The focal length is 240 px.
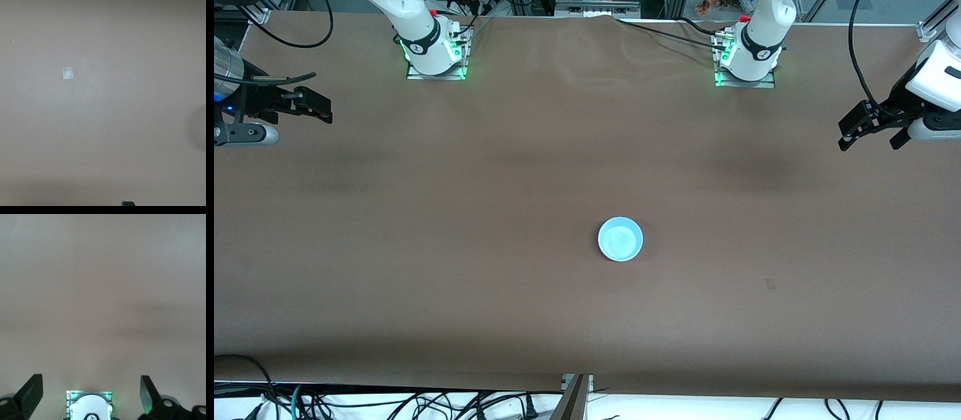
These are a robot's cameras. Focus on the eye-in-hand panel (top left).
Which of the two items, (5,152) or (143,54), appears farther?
(143,54)

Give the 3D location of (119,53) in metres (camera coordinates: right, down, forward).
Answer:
(0.037, -0.121, 0.609)

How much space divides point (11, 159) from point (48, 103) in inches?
6.53

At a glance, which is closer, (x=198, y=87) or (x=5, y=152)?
(x=5, y=152)

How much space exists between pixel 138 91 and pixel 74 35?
21.2 cm

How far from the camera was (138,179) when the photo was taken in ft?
1.95

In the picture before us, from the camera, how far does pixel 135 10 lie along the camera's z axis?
0.62 meters

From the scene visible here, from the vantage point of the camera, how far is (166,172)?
60.5 cm

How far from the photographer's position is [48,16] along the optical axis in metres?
0.59

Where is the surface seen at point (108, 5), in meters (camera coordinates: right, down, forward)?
(0.011, -0.242, 0.614)

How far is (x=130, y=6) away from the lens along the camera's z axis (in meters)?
0.62

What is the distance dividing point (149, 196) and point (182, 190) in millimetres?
81

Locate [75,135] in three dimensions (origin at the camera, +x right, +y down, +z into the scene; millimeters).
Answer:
(-69, 80, 581)

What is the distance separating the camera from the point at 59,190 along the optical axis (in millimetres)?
567

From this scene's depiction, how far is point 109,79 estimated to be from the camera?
602 mm

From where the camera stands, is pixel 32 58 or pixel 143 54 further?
pixel 143 54

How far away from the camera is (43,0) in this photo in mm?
593

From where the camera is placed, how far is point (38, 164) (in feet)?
1.85

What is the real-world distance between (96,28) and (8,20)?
219 millimetres

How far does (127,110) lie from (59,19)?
0.925 ft

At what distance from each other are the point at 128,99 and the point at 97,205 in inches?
10.67
